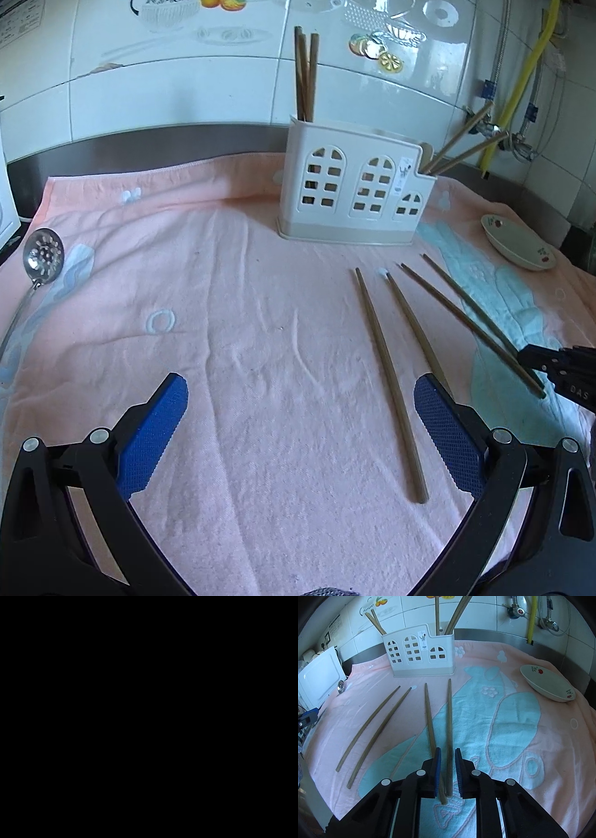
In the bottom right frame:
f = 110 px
**Range to the white utensil holder near (419, 651)? Use inches.**
9.2 in

**Please tell me whether the surface at (378, 719) or the surface at (501, 643) is farther from the camera.**
the surface at (501, 643)

**please estimate depth for the surface at (393, 804)
Use inches.**
2.2 in

**How much extra distance from the camera does the surface at (380, 640) have compared with the surface at (419, 762)? Use inches.**
8.2 in

